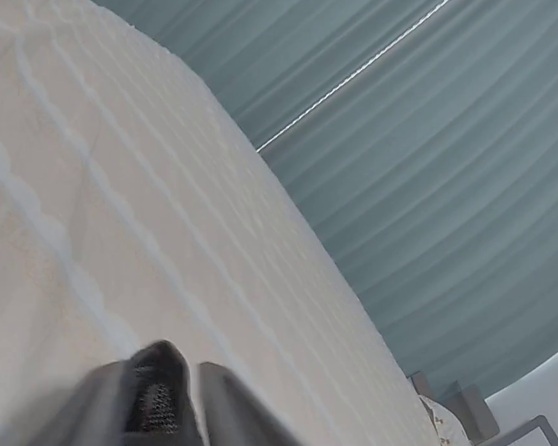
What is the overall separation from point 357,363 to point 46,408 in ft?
1.90

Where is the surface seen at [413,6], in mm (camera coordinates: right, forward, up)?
(629, 1271, 871)

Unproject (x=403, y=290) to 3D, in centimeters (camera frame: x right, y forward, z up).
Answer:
(56.1, 152.4, -29.6)

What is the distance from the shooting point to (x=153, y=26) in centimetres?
134.9

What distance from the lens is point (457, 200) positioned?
1427mm

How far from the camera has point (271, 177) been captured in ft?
3.35

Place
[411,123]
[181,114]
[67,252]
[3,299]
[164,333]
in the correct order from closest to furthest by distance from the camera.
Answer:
[3,299], [67,252], [164,333], [181,114], [411,123]

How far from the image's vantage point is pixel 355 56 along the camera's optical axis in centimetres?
133.5

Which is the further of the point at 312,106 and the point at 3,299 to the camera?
the point at 312,106

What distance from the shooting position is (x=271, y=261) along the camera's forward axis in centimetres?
44.9

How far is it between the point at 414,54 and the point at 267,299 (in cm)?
136.6

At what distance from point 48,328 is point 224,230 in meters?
0.25

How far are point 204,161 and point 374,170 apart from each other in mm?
1108

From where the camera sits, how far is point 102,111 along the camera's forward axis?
249mm

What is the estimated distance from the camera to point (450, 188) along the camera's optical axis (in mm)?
1419

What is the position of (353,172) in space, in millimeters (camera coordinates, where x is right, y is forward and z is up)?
(315, 1435, 207)

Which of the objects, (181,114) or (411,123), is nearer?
(181,114)

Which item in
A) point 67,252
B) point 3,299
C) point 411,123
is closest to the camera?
point 3,299

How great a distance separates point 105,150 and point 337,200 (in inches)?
51.27

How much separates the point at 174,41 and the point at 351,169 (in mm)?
984

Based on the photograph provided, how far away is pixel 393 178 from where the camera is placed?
4.690 feet

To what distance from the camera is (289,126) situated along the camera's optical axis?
1.41 metres
